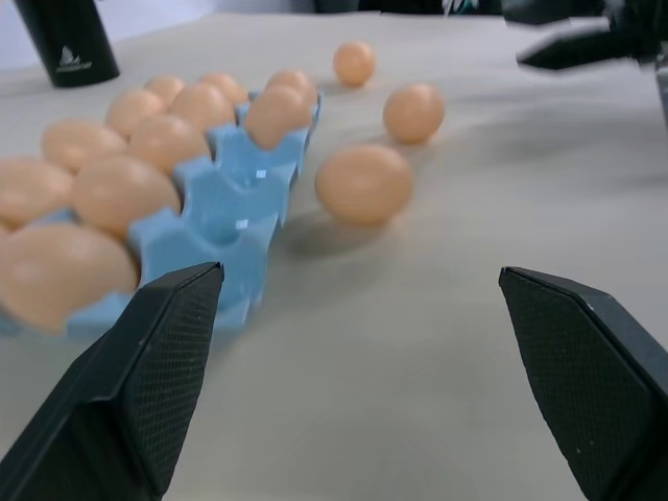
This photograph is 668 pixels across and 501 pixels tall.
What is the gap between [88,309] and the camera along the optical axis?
0.14m

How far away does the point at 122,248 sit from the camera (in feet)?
0.53

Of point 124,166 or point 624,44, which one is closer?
point 124,166

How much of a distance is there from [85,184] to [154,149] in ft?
0.14

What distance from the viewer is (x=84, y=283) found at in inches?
5.75

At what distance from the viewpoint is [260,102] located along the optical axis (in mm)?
258

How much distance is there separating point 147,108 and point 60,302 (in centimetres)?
15.5

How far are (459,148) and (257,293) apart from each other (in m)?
0.20

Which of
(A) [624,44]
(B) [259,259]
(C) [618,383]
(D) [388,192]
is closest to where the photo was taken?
(C) [618,383]

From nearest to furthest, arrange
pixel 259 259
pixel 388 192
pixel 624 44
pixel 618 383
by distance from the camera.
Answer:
pixel 618 383 < pixel 259 259 < pixel 388 192 < pixel 624 44

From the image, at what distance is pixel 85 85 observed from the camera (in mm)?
489

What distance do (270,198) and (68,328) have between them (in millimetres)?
100

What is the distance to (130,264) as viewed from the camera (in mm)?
161

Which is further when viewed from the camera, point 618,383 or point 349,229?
point 349,229

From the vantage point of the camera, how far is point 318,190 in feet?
0.71

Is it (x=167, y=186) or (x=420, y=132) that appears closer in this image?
(x=167, y=186)

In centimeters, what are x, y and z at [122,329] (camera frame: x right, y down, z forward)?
(-3.4, 1.2, 6.6)

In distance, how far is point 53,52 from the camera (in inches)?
18.11

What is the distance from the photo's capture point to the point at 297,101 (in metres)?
0.26

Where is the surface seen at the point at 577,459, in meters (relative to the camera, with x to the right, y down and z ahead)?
(0.043, 0.037, 0.071)

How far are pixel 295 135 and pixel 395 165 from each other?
68 mm

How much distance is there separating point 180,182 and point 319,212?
0.08m

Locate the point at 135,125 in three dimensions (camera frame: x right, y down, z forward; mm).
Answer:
(-118, -75, 243)
